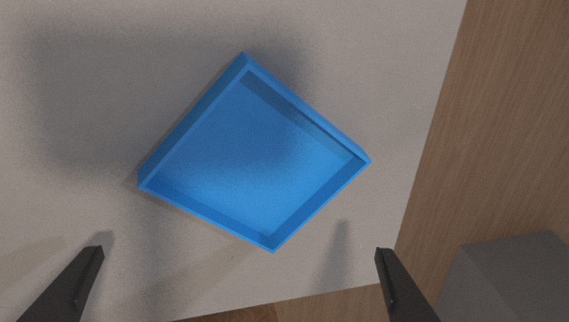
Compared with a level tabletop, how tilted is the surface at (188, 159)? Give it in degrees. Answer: Around 0 degrees
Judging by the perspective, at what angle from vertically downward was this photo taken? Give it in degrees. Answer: Around 39 degrees
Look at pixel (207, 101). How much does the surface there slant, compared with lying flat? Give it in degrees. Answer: Around 90 degrees
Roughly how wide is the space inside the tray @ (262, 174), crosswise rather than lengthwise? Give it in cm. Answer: Around 5.7 centimetres
